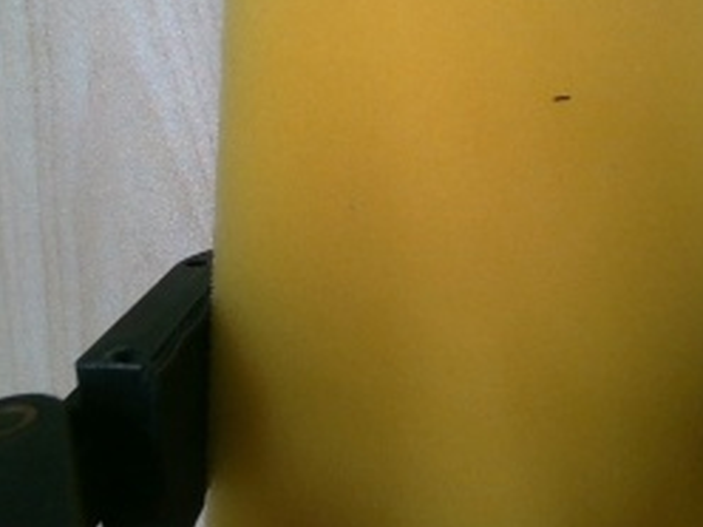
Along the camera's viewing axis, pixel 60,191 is 4.6 in out.
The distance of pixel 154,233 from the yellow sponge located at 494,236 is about 2.9 in.
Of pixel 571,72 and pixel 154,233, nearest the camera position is pixel 571,72.
